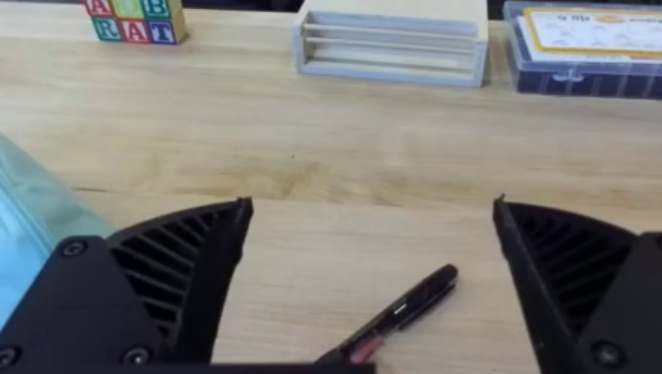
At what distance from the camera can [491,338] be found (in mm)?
319

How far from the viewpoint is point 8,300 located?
285 millimetres

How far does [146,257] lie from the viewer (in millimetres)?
149

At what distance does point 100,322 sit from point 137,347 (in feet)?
0.04

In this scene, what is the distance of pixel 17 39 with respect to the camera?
61.5 centimetres

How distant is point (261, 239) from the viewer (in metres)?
0.39

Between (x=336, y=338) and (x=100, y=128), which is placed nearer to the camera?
(x=336, y=338)

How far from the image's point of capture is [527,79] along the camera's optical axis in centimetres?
49.2

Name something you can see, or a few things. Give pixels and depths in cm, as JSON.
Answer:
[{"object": "black pen", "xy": [397, 315], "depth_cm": 32.5}]

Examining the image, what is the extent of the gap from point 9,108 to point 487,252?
0.44 meters

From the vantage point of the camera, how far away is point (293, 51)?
20.85 inches

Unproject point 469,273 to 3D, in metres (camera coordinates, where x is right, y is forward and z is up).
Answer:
(0.091, 0.355, -0.057)

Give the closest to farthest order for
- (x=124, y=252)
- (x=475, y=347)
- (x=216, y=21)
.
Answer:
(x=124, y=252)
(x=475, y=347)
(x=216, y=21)

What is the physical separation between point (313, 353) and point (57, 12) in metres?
0.55

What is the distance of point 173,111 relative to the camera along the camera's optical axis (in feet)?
1.65

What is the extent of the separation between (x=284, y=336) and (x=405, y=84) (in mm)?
290

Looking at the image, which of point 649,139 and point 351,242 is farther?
point 649,139

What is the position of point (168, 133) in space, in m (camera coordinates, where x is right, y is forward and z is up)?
(-0.139, 0.479, 0.047)
